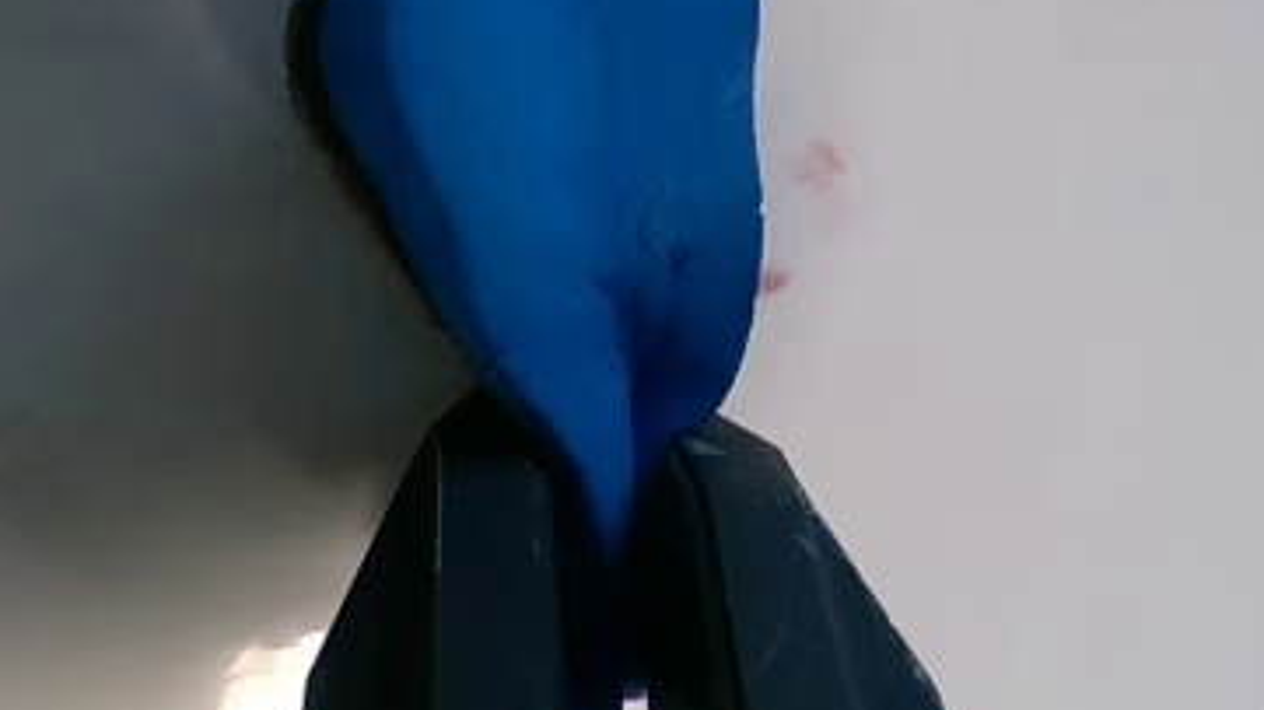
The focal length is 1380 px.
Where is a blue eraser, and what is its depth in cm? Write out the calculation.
Position in the image: (533, 64)
Edge pixels: (425, 290), (752, 101)
Span in pixels = sqrt((752 - 425)^2 + (290 - 101)^2) = 378 px
True span ≈ 3.0 cm
Distance = focal length * true span / span in pixels = 1380 * 3.0 / 378 = 11.0 cm
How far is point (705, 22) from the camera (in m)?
0.107
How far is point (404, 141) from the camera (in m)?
0.103
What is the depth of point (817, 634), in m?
0.090
